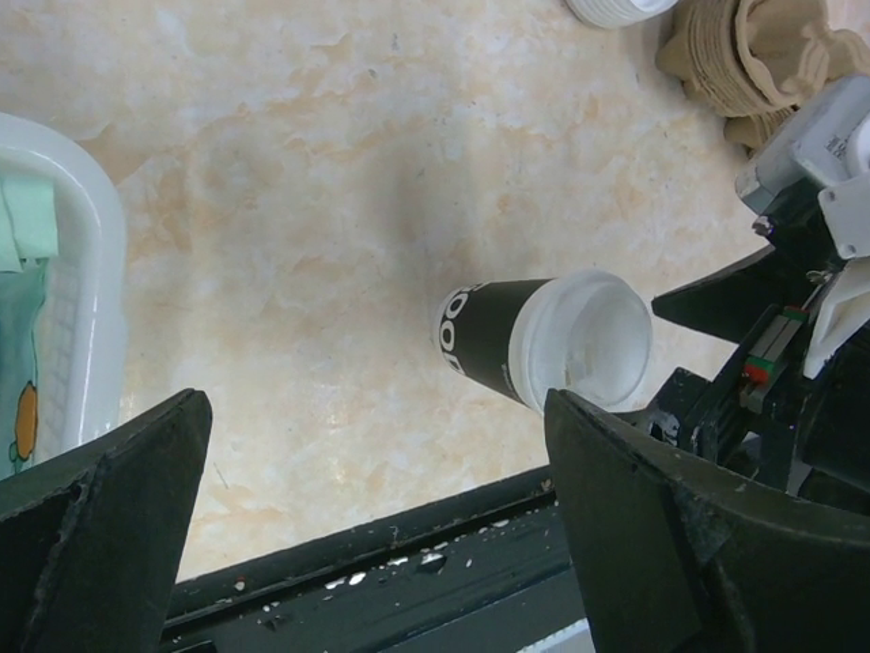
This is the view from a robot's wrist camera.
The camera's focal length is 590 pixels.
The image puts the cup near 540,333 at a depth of 12.0 inches.
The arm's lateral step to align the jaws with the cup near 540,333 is 3.4 inches right.
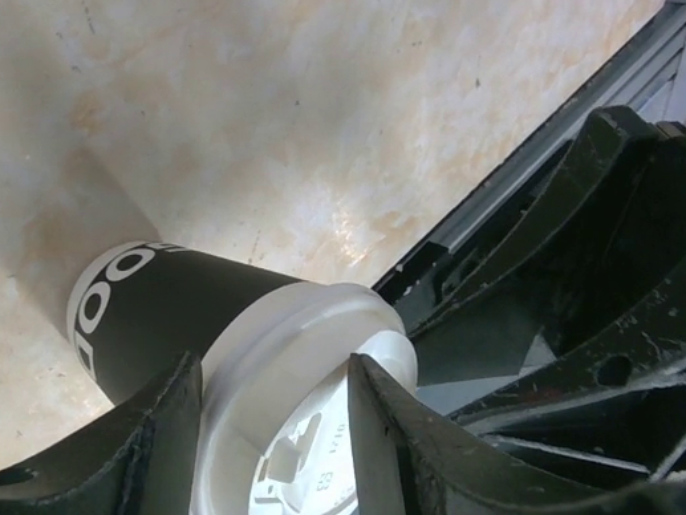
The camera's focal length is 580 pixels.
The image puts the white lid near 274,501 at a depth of 6.2 inches.
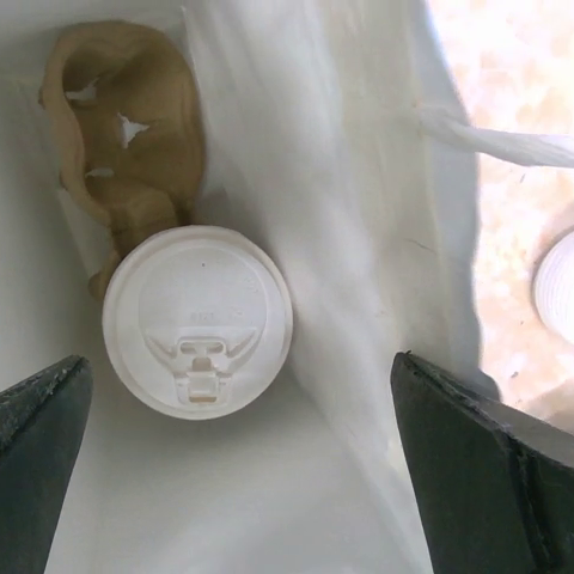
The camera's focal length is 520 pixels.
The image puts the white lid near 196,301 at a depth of 9.2 inches.
